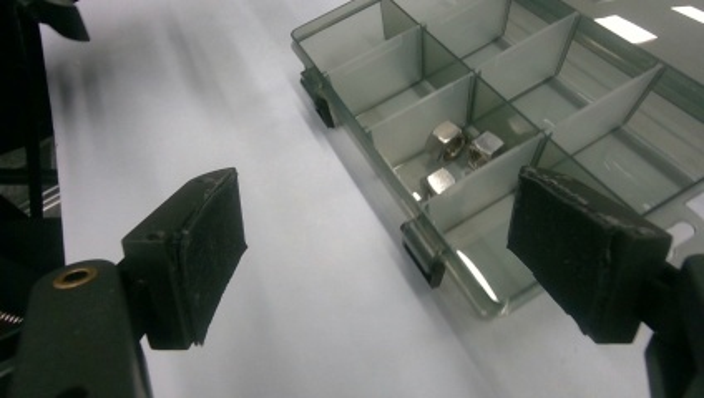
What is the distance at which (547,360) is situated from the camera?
149 mm

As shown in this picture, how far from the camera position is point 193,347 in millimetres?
182

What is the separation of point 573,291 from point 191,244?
0.080 metres

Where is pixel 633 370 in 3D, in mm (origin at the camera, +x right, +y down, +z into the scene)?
(112, 68, 142)

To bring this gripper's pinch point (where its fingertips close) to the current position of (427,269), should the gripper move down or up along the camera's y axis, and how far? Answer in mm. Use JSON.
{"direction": "down", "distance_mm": 24}

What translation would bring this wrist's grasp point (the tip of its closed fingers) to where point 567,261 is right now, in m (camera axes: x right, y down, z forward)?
(0.039, 0.007, -0.033)

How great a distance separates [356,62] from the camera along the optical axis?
0.656ft

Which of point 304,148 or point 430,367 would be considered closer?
point 430,367

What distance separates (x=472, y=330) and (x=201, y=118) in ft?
0.738

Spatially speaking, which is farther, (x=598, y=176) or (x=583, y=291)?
(x=598, y=176)

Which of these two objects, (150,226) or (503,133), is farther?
(503,133)

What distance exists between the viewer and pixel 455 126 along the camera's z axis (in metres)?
0.191

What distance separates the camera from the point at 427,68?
0.728 feet

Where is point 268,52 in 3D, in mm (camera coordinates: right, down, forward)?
(-66, -116, 285)

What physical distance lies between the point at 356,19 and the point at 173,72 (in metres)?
0.162

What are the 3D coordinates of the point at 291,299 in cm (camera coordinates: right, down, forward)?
(-3.1, 5.1, 18.4)

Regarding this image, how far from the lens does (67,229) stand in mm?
237

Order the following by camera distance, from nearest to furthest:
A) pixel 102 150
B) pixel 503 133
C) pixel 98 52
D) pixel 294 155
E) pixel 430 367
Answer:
pixel 430 367 → pixel 503 133 → pixel 294 155 → pixel 102 150 → pixel 98 52

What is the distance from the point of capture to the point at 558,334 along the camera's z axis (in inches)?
6.03

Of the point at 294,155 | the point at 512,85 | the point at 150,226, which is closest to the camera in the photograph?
the point at 150,226

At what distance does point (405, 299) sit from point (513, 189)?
8.0 cm

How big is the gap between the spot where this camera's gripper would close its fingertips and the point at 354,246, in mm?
81

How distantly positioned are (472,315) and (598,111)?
0.358 feet

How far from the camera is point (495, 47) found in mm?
238

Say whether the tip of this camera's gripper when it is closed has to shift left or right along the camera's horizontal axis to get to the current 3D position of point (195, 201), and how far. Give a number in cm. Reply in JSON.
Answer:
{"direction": "left", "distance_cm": 4.3}

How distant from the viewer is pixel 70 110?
0.298m

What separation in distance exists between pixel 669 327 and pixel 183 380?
18.9cm
